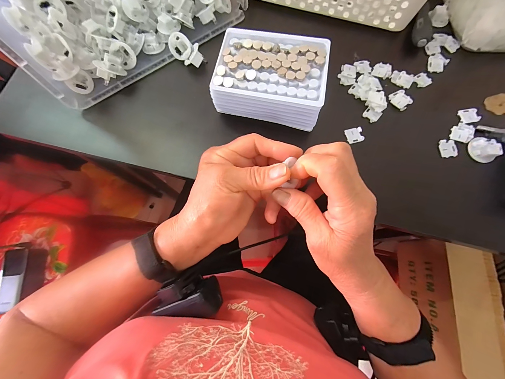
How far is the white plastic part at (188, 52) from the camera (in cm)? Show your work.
Endpoints: (168, 38), (204, 61)
True size ≈ 6.1 cm
Size in the image = sqrt((204 - 168)^2 + (61 - 38)^2) = 43 px
Focal length ≈ 220 px
Depth = focal length * true size / size in the image = 220 * 6.1 / 43 = 31.2 cm
